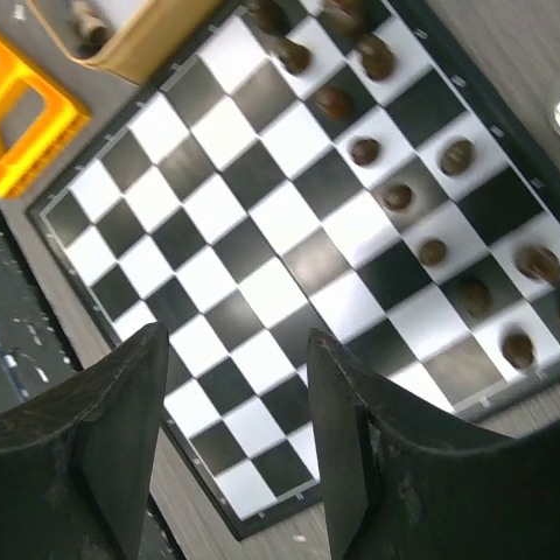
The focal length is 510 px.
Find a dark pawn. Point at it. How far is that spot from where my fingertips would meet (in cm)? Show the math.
Where the fingertips would meet: pixel (233, 338), depth ≈ 14.9 cm
Dark pawn: pixel (373, 49), depth ≈ 25.7 cm
Forward = object depth - fingertip depth = 25.7 - 14.9 = 10.8 cm
Right of the fingertips ≈ 6.9 cm
Down from the fingertips ≈ -13.5 cm
Total distance = √(forward² + right² + down²) = √(10.8² + 6.9² + (-13.5)²) = 18.6 cm
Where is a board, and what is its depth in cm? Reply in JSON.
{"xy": [215, 222], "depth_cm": 31.3}
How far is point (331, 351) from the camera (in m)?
0.12
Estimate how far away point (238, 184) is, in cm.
30.4
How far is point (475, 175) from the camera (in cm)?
25.7
